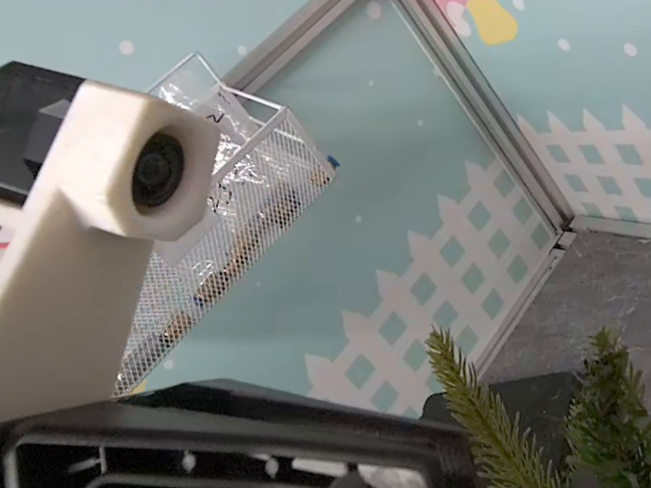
Estimate the camera's range to the point at (300,446). I need it in centimetres. Roughly is fine.
In camera coordinates, the point at (300,446) has a depth of 14 cm.
What's the camera depth reading for the point at (646,119) in centimetres? Roughly is fine.
The camera is separated from the point at (646,119) by 62 cm.
So which is further, the point at (352,89) or the point at (254,483)?
Seen from the camera, of the point at (352,89) and the point at (254,483) the further one is the point at (352,89).
The point at (52,432) closer than 9 cm to the lens? Write 1 for yes and 0 for no.
0
the depth at the point at (192,477) in centimetres? Roughly is fine.
The estimated depth of the point at (192,477) from the camera is 14 cm.
Estimate the camera's range to the point at (177,134). I need it in centimetres. Roughly is fine.
From the look of it, the point at (177,134) is 18 cm from the camera.
I need the actual distance from the point at (300,446) to the point at (52,432), not the on-screen one. I need it in centimetres. Roughly is fine.
A straight line from the point at (300,446) to the point at (52,432) would be 5 cm long.
